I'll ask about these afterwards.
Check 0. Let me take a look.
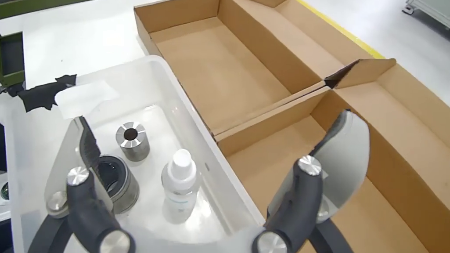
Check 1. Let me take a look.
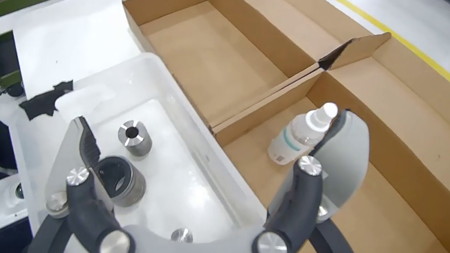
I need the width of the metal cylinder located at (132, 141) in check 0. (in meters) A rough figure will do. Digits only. 0.03
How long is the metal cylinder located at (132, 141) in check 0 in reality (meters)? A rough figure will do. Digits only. 0.06
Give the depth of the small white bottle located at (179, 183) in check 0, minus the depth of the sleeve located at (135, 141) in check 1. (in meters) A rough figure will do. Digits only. -0.10
